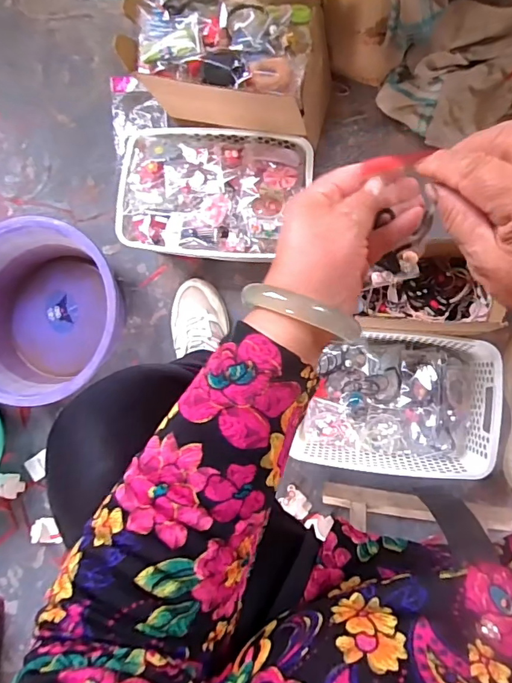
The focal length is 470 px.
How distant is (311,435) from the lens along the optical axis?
28.46 inches

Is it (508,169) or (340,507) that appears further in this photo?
(340,507)

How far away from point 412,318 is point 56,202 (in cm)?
66.7

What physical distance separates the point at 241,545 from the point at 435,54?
28.73 inches

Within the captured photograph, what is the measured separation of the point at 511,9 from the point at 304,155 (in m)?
0.373

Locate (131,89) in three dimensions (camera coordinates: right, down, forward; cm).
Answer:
(-21.8, -44.8, 83.7)

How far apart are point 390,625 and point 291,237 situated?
0.708 ft

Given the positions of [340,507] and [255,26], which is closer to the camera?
[255,26]

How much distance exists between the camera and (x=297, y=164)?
709 mm

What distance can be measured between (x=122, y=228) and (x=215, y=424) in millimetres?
559

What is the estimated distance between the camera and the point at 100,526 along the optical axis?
0.272 m

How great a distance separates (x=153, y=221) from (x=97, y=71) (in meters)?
0.346

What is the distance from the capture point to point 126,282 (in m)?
0.850

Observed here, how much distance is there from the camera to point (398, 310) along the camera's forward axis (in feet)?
2.193

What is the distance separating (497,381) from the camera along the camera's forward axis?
24.91 inches

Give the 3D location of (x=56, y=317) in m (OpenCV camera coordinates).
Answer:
(-0.352, -0.043, 0.856)

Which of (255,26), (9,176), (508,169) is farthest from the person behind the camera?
(9,176)

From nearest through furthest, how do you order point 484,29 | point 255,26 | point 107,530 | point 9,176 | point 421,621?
1. point 421,621
2. point 107,530
3. point 255,26
4. point 484,29
5. point 9,176

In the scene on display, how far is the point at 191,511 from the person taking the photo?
0.853 ft

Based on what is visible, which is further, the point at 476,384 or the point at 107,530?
the point at 476,384

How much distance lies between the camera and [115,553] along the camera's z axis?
0.263 metres

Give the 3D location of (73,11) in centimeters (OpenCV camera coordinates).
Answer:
(-33.9, -62.0, 89.0)

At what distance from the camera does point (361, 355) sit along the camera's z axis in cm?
71.4
